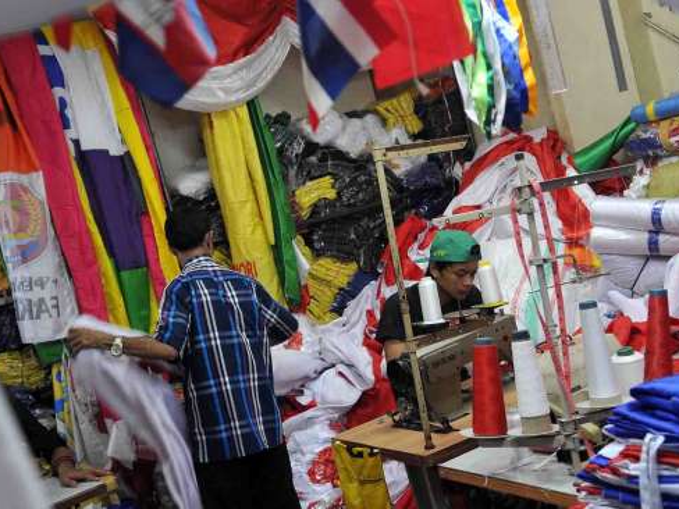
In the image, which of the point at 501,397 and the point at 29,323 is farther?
the point at 29,323

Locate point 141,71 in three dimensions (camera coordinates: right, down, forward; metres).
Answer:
(-0.28, -0.26, 1.12)

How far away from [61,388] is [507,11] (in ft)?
8.99

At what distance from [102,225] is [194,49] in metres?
3.22

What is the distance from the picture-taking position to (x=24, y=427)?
3.40 metres

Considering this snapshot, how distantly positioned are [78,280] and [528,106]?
102 inches

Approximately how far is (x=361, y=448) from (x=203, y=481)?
575 millimetres

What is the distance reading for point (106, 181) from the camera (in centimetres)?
416

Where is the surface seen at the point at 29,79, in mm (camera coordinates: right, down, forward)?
(-1542, -870, 3976)

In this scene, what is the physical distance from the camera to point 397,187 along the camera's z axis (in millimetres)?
5033

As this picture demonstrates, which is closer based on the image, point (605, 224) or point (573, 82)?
point (605, 224)

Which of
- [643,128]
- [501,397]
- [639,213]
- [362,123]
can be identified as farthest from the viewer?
[362,123]

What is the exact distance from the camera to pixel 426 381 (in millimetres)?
2563

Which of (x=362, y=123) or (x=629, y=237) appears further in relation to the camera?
(x=362, y=123)

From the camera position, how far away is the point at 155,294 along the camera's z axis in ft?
13.8

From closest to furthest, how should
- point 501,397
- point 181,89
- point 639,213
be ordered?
point 181,89
point 501,397
point 639,213

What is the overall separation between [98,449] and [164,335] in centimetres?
129

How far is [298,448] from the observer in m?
3.91

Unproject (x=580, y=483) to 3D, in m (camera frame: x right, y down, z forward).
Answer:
(0.50, 0.47, 1.66)

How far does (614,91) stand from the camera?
4.77m

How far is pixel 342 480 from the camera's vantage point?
332cm

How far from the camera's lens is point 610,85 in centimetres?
480

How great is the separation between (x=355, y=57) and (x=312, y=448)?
2923 mm
